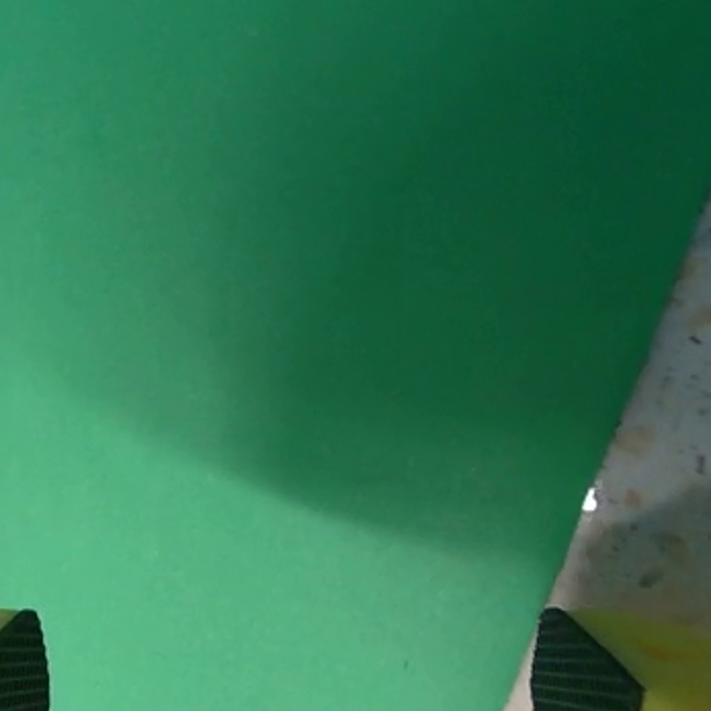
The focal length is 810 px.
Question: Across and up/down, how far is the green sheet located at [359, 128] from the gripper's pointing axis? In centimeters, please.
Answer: right: 0.8 cm, then up: 5.5 cm

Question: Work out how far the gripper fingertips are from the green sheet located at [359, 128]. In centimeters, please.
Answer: 6.0 cm

